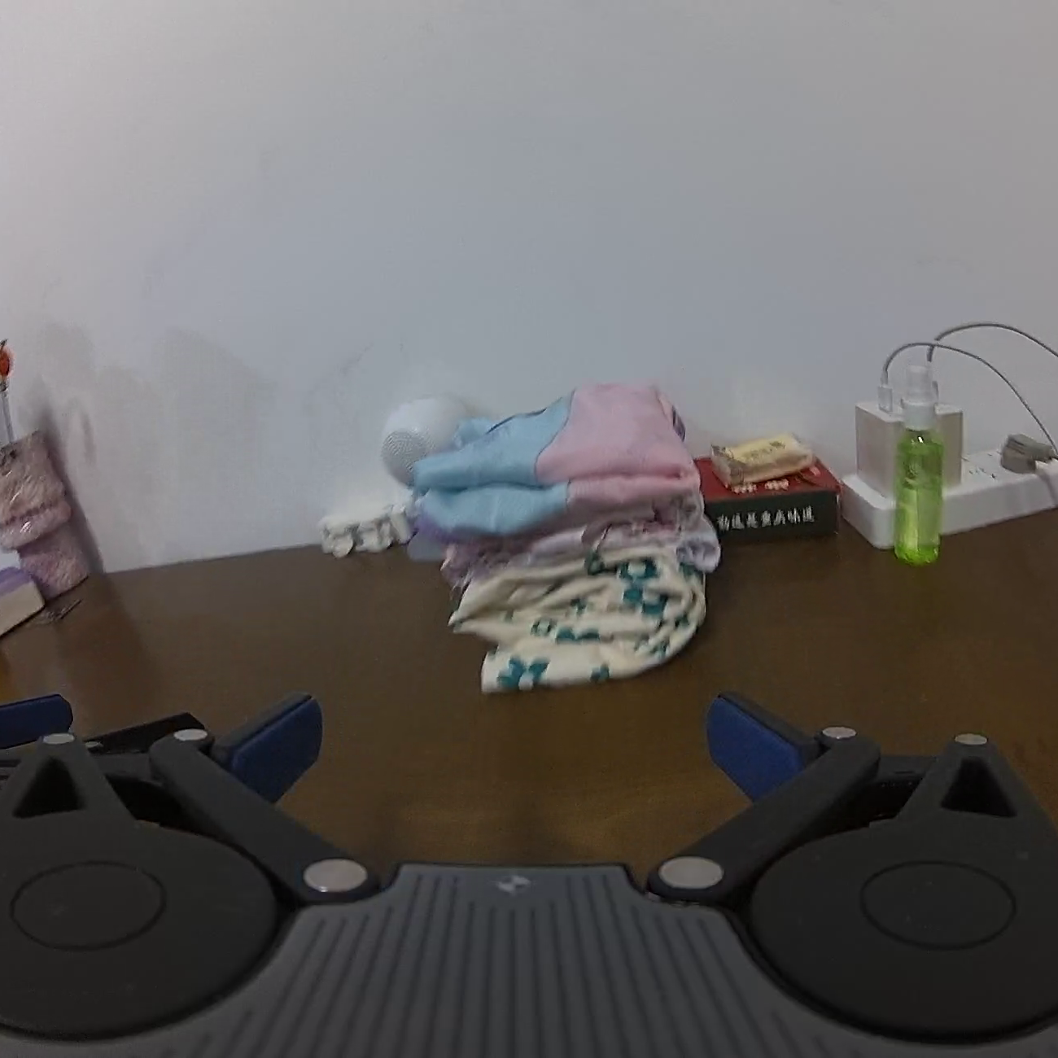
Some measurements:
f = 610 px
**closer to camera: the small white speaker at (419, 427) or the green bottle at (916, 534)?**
green bottle

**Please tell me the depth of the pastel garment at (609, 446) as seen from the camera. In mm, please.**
307

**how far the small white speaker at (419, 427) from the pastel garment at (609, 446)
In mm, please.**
222

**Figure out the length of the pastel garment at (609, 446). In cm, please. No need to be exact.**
15

